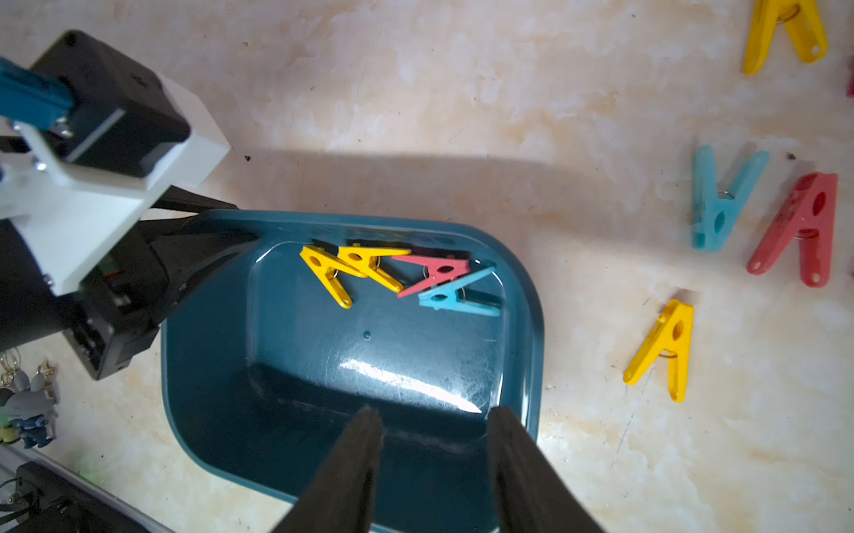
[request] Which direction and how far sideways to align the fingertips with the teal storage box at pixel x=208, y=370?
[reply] Left: 0.174 meters.
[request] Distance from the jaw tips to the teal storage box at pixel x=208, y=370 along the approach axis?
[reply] About 0.110 meters.
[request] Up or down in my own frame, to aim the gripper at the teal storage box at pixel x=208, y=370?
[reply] Down.
